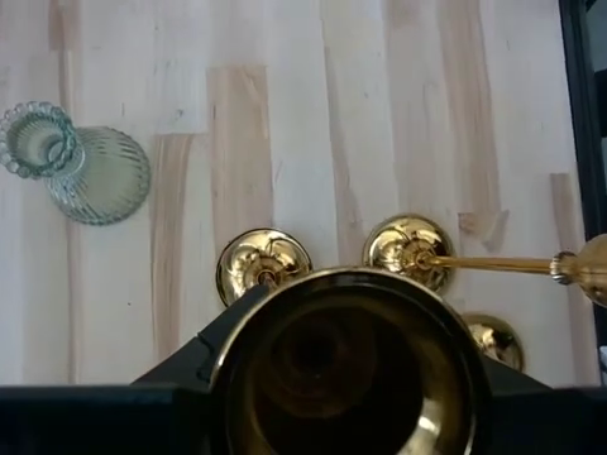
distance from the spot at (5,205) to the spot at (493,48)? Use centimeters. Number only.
37.4

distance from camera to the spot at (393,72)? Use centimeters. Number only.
31.1

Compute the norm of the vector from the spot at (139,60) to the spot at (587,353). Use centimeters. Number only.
39.0

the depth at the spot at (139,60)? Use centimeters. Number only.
28.6

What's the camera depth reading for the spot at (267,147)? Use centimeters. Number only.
29.3

